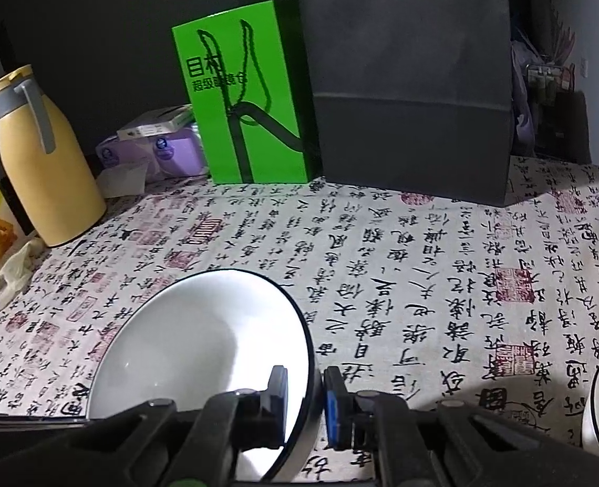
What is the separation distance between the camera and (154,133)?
632 mm

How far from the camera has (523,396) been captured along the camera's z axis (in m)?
0.246

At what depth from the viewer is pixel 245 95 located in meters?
0.537

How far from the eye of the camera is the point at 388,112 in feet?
1.520

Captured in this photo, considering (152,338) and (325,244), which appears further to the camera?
(325,244)

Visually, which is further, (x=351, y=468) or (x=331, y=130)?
(x=331, y=130)

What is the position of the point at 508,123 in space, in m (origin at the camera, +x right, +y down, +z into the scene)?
(0.237, -0.142, 0.387)

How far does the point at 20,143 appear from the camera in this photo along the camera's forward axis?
1.642 feet

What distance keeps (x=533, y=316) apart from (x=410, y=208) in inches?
8.66

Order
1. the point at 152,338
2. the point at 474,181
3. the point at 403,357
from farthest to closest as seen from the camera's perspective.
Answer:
the point at 474,181, the point at 403,357, the point at 152,338

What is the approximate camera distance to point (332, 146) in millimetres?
536

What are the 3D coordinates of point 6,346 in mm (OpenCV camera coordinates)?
(-401, 128, 409)

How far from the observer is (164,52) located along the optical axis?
269.6 cm

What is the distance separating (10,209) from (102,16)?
9.393 ft

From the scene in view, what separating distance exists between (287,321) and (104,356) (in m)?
0.089

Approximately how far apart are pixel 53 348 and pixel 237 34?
471 mm

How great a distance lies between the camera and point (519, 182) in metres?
0.492

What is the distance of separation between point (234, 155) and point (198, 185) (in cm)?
10.1

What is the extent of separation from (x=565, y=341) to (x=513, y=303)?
65mm

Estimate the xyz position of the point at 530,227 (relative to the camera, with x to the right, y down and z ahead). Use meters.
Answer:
(0.275, -0.025, 0.410)

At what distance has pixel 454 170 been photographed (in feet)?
1.505

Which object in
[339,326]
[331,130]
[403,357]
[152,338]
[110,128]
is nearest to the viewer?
[152,338]

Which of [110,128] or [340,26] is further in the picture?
[110,128]
